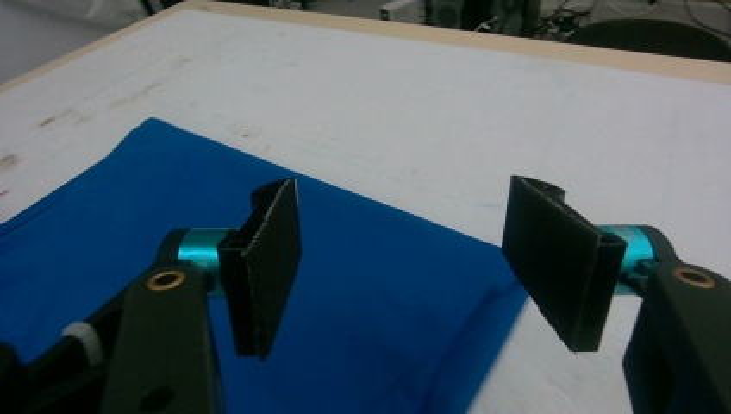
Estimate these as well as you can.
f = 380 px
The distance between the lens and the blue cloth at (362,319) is 0.187 m.
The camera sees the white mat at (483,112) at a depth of 0.301 m.
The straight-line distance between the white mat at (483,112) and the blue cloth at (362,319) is 0.200 m.
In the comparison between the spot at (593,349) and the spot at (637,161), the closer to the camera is the spot at (593,349).
